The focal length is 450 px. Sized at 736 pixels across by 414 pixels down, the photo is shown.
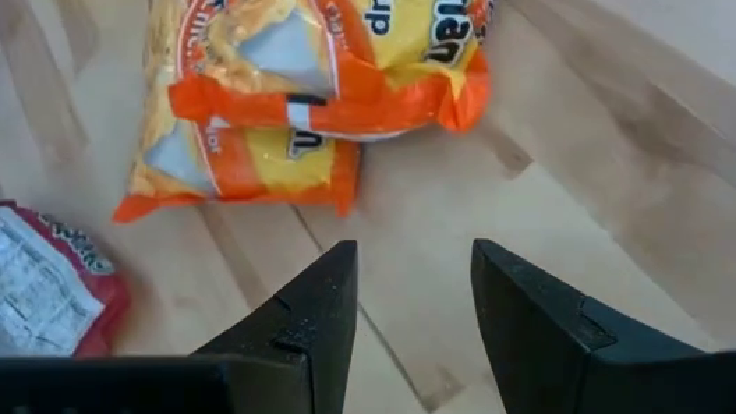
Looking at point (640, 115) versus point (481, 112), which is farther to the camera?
point (481, 112)

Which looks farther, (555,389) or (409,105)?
(409,105)

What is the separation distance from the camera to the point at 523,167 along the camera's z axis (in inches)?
6.17

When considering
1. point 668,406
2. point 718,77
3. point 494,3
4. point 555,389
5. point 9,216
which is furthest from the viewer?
point 9,216

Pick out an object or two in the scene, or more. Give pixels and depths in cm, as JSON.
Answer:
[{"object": "dark red packet", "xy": [29, 280], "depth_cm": 23.6}]

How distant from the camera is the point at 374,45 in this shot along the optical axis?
14.6 cm

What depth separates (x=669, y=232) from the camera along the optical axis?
0.439 feet

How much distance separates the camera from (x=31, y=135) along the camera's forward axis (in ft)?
1.000

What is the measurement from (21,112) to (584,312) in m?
0.376

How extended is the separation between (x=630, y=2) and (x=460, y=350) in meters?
0.133

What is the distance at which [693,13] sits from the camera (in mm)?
138

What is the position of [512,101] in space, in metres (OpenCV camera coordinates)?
(0.052, -0.038, 0.162)

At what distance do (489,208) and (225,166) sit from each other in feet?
0.337

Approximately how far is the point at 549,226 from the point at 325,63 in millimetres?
92

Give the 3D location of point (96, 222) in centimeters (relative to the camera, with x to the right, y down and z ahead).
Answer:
(-15.2, 0.8, 26.0)

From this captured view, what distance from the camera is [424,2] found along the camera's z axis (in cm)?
14.1

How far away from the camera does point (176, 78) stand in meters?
0.188

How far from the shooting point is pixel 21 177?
303 mm
